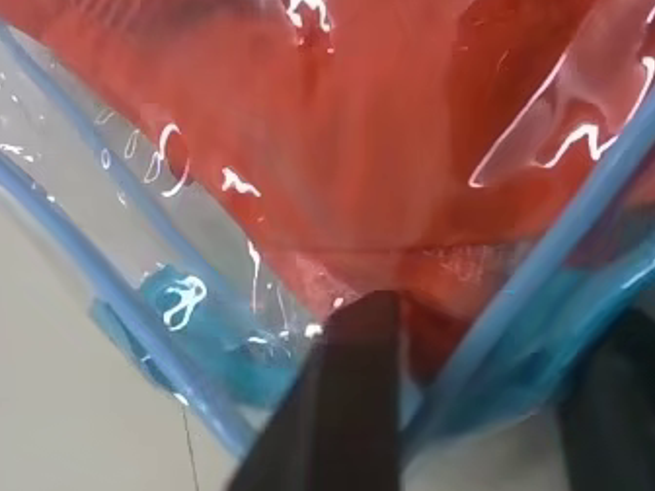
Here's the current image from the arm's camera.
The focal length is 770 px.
So how far away from us is the surface at (252, 488) in this picture? Answer: I'd say 7.0 cm.
In the actual world, the surface at (418, 162) is how far from the surface at (632, 369)? Answer: About 3.5 cm, straight-line.
please estimate depth for the surface at (418, 162) Answer: Somewhere near 9.1 cm.
